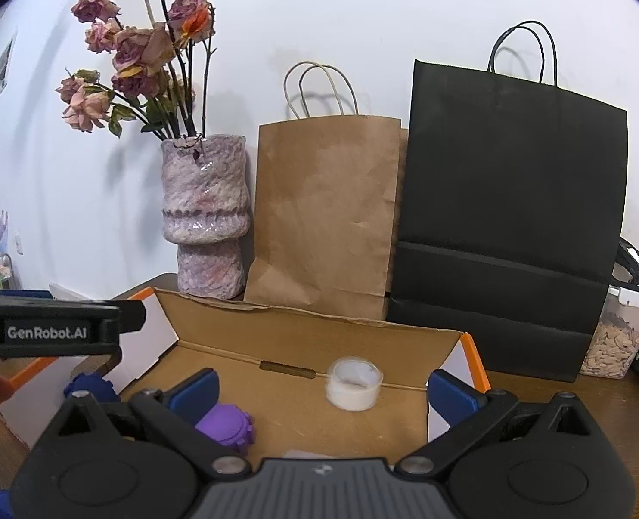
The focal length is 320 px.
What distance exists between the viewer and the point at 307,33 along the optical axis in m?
0.398

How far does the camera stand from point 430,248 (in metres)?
0.318

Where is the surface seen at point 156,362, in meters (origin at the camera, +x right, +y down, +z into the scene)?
(-0.177, 0.107, 0.301)

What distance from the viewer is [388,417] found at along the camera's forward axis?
24.9cm

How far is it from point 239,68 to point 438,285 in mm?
447

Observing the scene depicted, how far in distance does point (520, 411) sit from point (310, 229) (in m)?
0.345

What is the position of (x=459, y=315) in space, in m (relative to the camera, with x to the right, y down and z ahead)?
(0.151, 0.058, 0.319)

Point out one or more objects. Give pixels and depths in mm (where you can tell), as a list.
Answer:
- purple toothed cap [227,428]: 206 mm
- open cardboard box [281,342]: 305 mm
- blue toothed cap [92,387]
- clear container [612,342]

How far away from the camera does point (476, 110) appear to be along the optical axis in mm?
271

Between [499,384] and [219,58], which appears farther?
[219,58]

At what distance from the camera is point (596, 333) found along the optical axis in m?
0.270

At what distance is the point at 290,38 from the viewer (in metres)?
0.409

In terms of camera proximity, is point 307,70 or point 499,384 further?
point 307,70

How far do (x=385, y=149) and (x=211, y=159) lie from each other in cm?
21.9

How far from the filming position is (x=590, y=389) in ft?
0.839

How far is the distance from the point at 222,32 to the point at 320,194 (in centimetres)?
36.8

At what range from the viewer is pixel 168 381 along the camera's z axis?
0.902 ft
